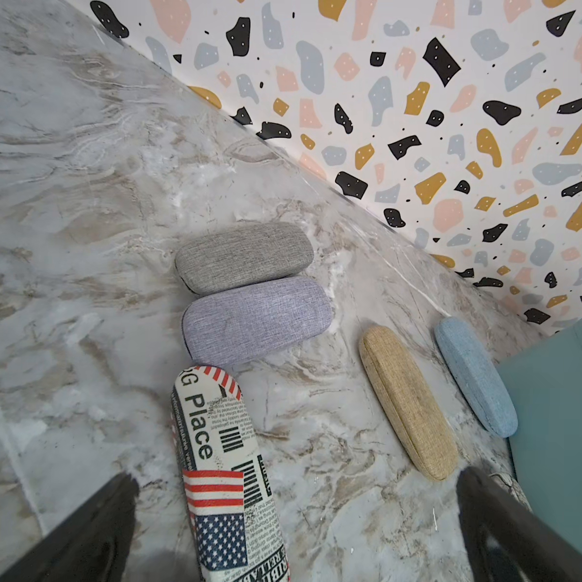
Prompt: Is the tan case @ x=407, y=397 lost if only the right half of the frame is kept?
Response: no

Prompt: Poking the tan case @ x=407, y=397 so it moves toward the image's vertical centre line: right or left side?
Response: right

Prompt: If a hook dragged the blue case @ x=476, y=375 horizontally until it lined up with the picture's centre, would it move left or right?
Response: left

